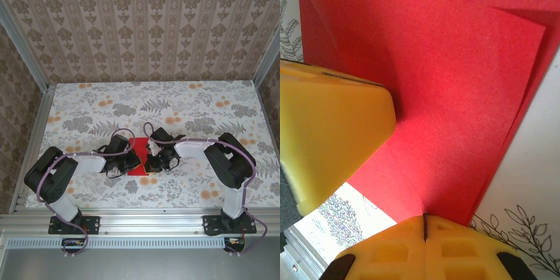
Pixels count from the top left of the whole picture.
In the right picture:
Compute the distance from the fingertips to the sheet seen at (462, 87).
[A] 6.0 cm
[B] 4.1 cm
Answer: [A]
